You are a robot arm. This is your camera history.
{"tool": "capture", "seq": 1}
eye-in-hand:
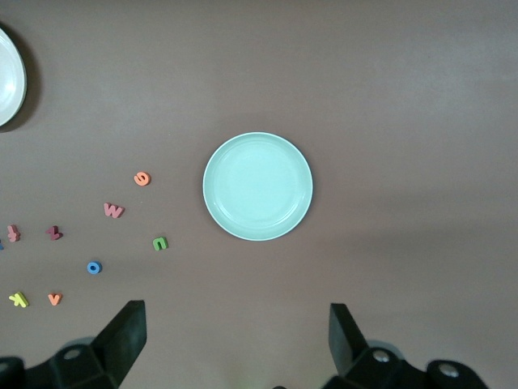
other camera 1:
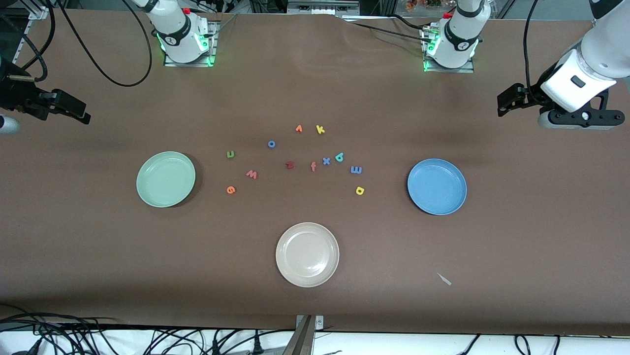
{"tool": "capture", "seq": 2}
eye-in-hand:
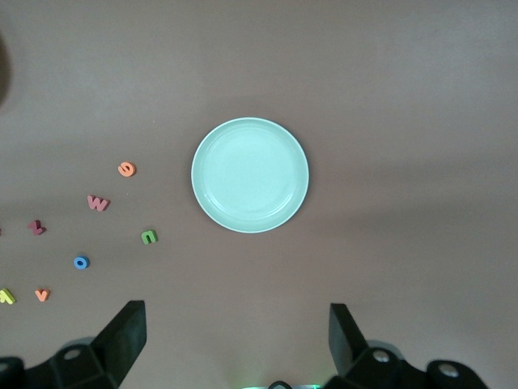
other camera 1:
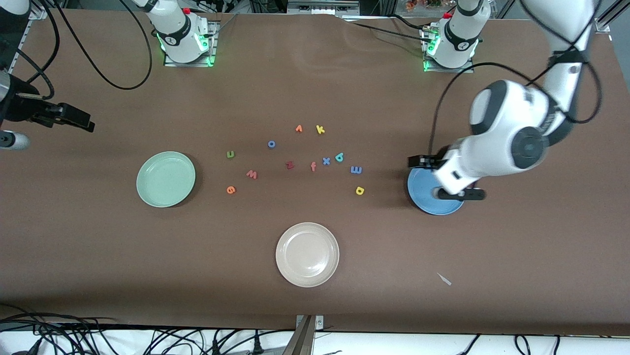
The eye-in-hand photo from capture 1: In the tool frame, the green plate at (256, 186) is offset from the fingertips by 0.7cm right, 2.7cm up and 42.6cm forward.
